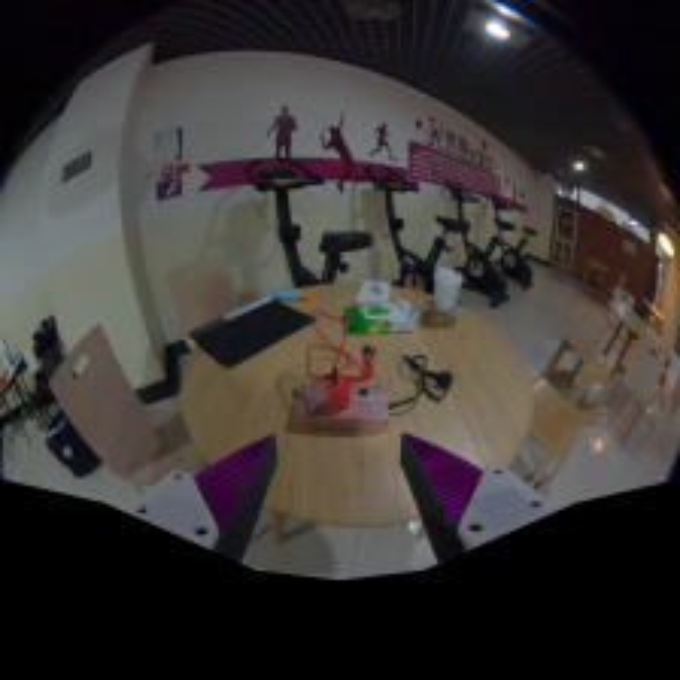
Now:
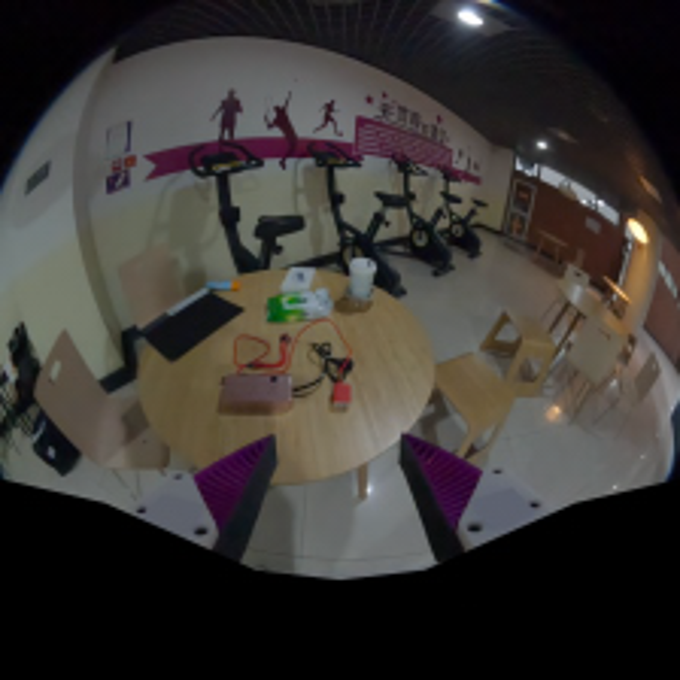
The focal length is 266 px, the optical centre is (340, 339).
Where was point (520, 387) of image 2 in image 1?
[579, 416]
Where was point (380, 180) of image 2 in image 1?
[436, 208]
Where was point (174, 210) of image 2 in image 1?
[229, 226]
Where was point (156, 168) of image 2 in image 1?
[210, 180]
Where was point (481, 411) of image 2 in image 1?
[555, 438]
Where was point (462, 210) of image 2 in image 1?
[514, 239]
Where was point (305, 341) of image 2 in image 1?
[392, 354]
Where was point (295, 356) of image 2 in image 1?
[383, 369]
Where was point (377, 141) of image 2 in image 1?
[430, 167]
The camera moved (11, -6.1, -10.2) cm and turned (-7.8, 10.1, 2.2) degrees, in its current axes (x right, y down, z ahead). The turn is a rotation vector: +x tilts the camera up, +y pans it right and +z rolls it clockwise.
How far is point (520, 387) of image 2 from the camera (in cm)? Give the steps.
Same point in image 1: (579, 416)
Lens distortion: too large to triangulate
Depth ≈ 161.5 cm
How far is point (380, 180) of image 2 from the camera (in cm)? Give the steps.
Same point in image 1: (436, 208)
Lens distortion: too large to triangulate
Depth ≈ 298.8 cm
